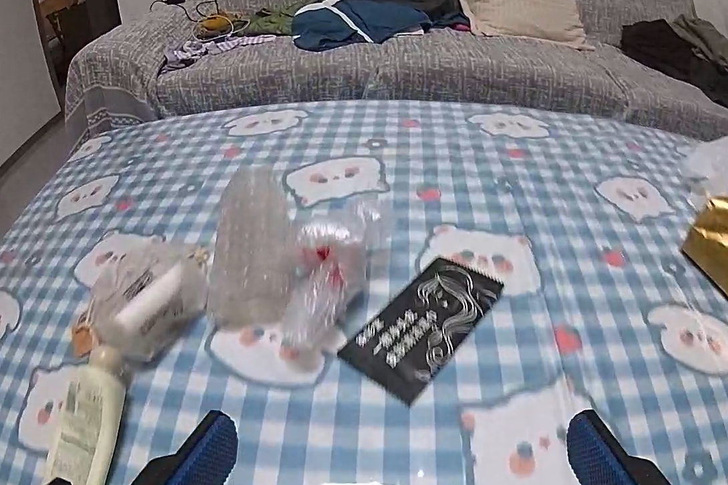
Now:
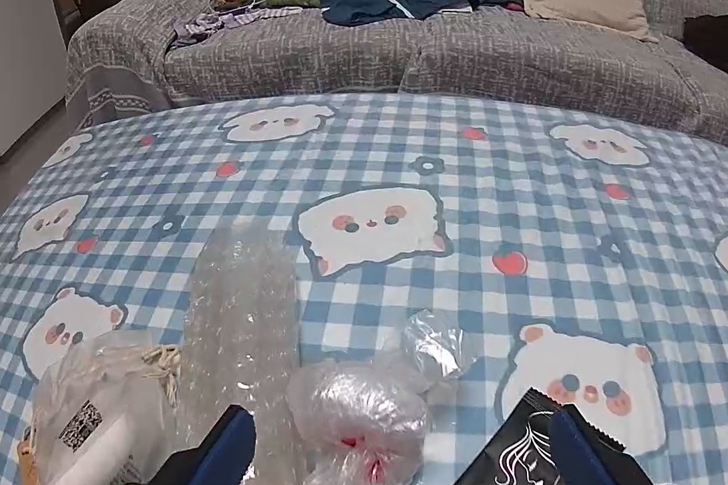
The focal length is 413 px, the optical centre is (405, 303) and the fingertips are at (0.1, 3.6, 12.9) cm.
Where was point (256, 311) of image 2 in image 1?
[265, 217]
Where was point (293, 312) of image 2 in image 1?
[286, 223]
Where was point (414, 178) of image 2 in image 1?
[365, 151]
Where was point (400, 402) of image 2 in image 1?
[350, 231]
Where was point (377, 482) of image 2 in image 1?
[336, 285]
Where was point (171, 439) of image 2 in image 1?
[205, 292]
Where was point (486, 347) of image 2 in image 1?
[410, 237]
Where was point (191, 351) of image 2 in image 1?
[223, 237]
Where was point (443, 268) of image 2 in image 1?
[383, 198]
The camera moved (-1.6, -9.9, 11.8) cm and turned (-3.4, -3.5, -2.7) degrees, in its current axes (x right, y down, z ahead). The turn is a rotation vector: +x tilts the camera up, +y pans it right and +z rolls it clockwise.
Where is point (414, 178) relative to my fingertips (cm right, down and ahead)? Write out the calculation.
In image 1: (365, 151)
Lens distortion: too large to triangulate
Depth by eye: about 31.3 cm
Right of the camera: about 0.7 cm
Down from the camera: about -9.8 cm
From the fingertips = (right, down, depth) - fingertips = (0.7, -9.8, 31.3) - (0.1, 3.6, 12.9) = (0.6, -13.4, 18.4) cm
If I closed now, would that point be between the fingertips? no
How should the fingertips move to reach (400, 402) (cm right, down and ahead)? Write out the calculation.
In image 1: (350, 231)
Lens distortion: small
With the camera's turn undone = (350, 231) rotated by (3.4, 3.5, 2.7) degrees = (379, 204)
Disparity in y = 204 - 402 = -198 px
Pixels from centre = 204 - 303 = -99 px
Depth = (focal length * move down - pixels from centre * move ahead) / disparity = (413 * (-9.9) - (-99) * 11.8) / (-198) = (-4088.7 - (-1168.2)) / (-198) = -2920.5 / (-198) = 14.8 cm
Right of the camera = (x - centre x) * depth / focal length = (400 - 405) * 14.8 / 413 = -0.2 cm
Down from the camera = (y - centre y) * depth / focal length = (402 - 303) * 14.8 / 413 = 3.5 cm
From the fingertips = (right, down, depth) - fingertips = (-0.2, 3.5, 14.8) - (0.1, 3.6, 12.9) = (-0.3, -0.1, 1.9) cm
If I closed now, would that point be between the fingertips? no
